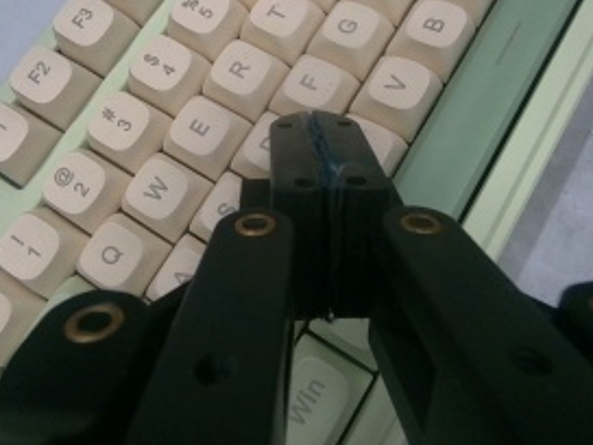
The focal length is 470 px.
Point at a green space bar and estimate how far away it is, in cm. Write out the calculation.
Pixel: (450, 155)
Edges: (474, 41), (537, 76)
Size in pixels = √((537 - 474)² + (76 - 41)²) = 72 px
Actual size ≈ 1.7 cm
Distance = focal length × actual size / size in pixels = 470 × 1.7 / 72 = 11.1 cm
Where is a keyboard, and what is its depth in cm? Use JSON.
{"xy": [426, 27], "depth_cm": 11.8}
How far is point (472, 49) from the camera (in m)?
0.118
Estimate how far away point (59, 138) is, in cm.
12.9
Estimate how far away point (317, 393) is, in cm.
9.7
